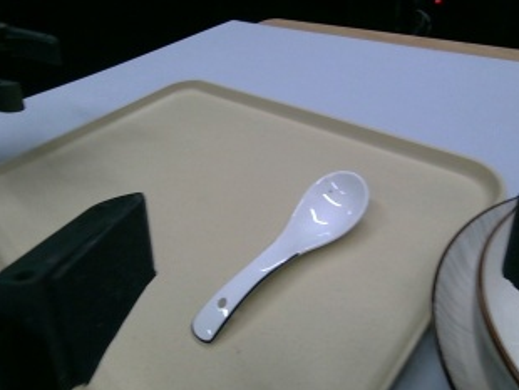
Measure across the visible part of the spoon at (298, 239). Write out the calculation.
Physical size ≈ 14.1 cm
Edges: (200, 338), (361, 177)
Apparent size = sqrt((361 - 200)^2 + (338 - 177)^2) = 228 px
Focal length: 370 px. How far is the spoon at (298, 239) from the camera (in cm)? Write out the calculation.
Distance = focal length * physical size / apparent size = 370 * 14.1 / 228 = 22.9 cm
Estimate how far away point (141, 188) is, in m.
0.302
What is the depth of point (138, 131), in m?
0.381
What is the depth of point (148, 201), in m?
0.287
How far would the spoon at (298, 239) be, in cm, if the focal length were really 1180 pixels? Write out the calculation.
Distance = focal length * physical size / apparent size = 1180 * 14.1 / 228 = 73.0 cm
